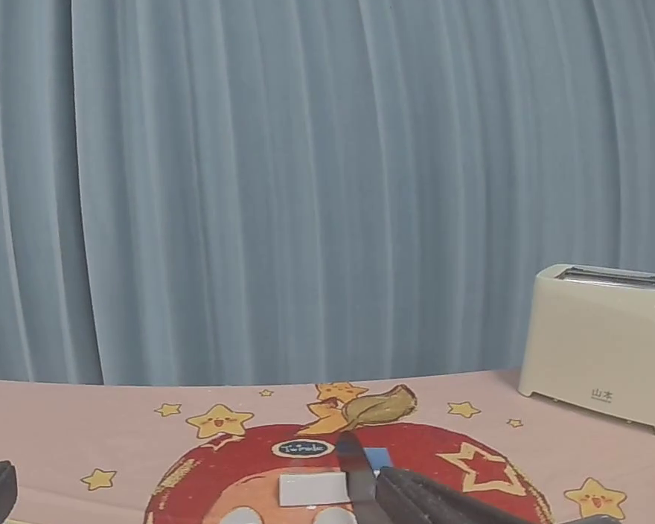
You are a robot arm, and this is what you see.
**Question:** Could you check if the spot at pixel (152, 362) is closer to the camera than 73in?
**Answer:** Yes.

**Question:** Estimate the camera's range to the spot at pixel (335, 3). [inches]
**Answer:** 37.6

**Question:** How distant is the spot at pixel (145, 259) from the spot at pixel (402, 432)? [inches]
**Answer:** 31.8

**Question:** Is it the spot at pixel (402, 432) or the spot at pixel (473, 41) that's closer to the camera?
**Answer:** spot at pixel (402, 432)

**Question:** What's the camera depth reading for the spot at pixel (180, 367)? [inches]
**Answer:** 39.7

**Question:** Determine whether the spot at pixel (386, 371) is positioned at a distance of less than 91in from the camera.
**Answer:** Yes.

